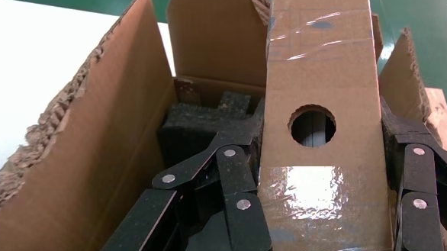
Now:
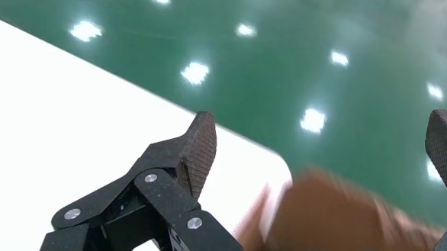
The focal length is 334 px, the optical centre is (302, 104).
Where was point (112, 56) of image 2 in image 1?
out of view
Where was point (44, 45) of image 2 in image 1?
out of view
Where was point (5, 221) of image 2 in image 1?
out of view
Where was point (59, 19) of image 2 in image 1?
out of view
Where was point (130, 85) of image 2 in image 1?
out of view
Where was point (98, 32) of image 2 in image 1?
out of view
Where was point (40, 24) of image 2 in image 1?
out of view
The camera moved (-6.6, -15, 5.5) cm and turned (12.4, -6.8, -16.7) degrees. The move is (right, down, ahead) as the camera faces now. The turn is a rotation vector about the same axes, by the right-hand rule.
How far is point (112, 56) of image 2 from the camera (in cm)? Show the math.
In image 1: out of view, so can't triangulate
Estimated depth ≈ 68.7 cm
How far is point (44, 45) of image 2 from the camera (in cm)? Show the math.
In image 1: out of view, so can't triangulate
Estimated depth ≈ 65.6 cm
